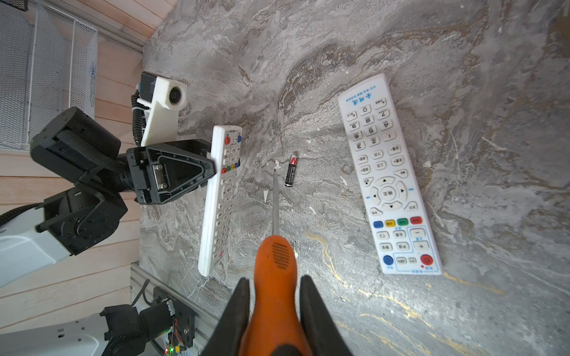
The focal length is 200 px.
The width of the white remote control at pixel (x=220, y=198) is 0.032 meters.
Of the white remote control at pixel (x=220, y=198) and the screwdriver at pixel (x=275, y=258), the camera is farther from the white remote control.
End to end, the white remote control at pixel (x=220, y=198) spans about 0.163 meters.
